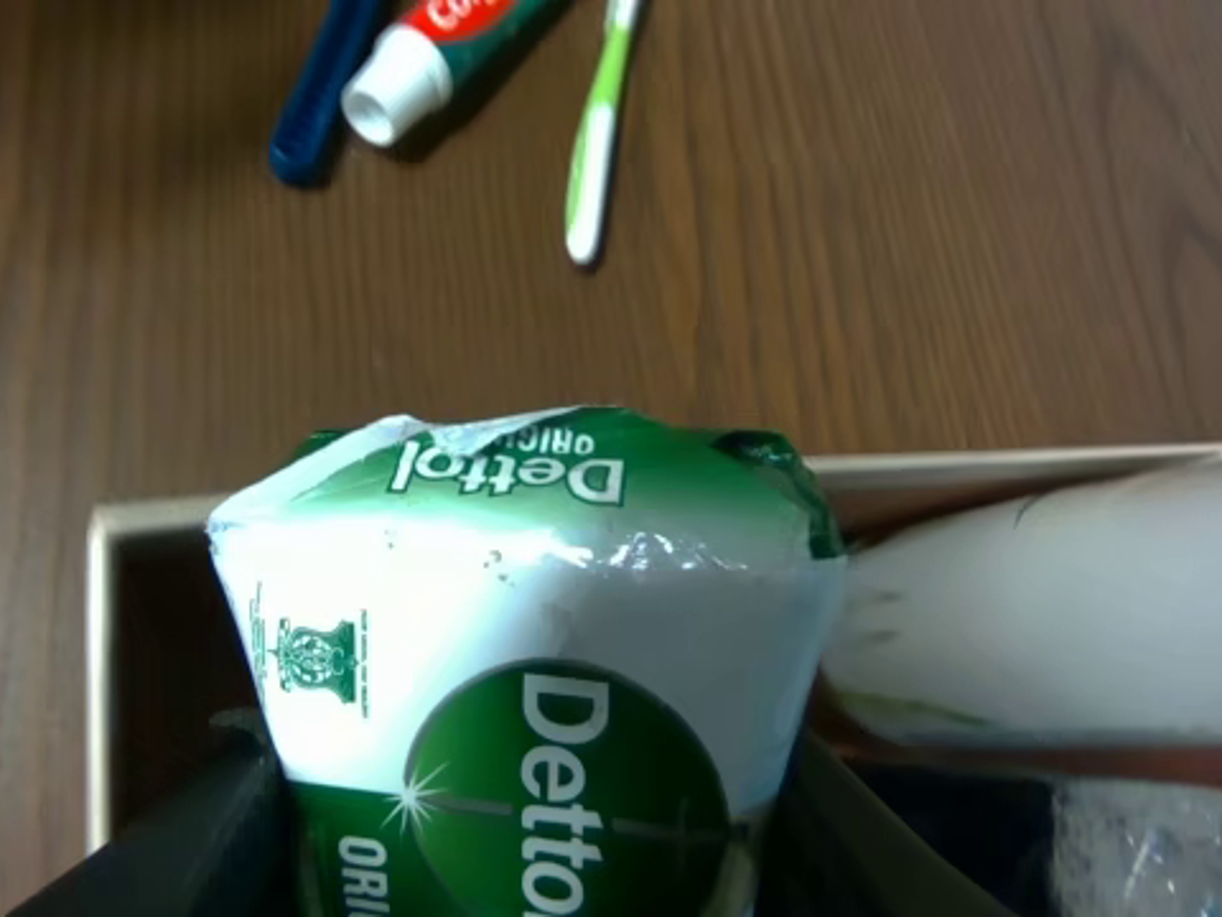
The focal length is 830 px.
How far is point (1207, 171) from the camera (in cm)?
34.6
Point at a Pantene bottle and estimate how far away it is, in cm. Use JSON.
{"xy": [1108, 612], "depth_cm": 12.1}
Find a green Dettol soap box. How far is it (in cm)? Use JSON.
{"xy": [530, 587], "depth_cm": 6.5}
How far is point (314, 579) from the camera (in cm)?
6.9
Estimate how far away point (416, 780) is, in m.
0.071
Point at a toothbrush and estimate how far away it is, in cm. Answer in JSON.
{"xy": [599, 126], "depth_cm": 23.0}
